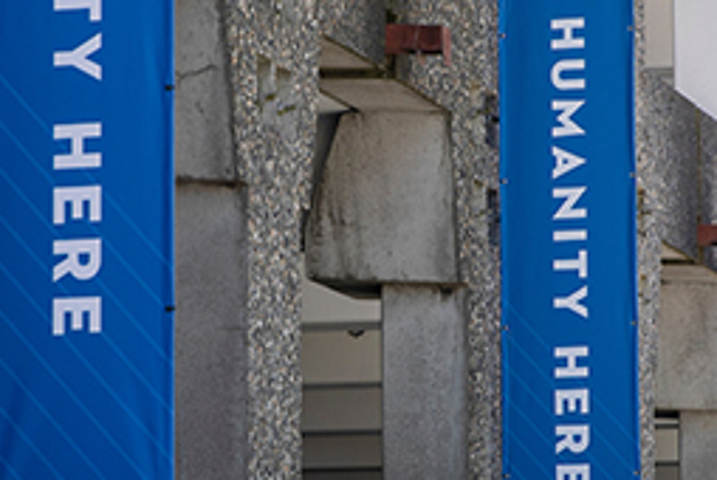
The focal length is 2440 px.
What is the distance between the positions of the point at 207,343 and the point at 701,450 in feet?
24.0

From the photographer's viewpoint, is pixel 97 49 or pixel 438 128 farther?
pixel 438 128

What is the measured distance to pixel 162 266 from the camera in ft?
21.0

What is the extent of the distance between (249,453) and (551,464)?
2446 mm

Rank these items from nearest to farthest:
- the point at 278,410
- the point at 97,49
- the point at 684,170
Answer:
the point at 97,49, the point at 278,410, the point at 684,170

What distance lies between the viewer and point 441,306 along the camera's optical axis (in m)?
10.8

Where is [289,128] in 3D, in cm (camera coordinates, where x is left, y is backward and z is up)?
(26, -913, 42)

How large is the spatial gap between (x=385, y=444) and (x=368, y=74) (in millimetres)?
1681

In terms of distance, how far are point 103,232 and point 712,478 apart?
947 centimetres

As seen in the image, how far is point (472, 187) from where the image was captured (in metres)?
11.0

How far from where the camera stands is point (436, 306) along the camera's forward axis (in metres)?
10.8

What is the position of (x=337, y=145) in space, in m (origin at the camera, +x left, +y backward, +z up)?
(0.10, -10.97, 0.43)

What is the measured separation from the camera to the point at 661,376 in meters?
15.3

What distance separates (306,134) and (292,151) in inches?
6.6

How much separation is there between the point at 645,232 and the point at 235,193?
5185mm

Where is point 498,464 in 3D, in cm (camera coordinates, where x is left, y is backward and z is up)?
(-63, -1102, -101)

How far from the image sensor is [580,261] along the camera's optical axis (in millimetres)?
10686

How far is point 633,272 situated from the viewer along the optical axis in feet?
34.8

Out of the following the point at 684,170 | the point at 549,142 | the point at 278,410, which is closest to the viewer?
the point at 278,410

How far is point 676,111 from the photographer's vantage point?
47.4ft

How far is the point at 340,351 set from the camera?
54.3ft

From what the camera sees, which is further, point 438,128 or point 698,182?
point 698,182
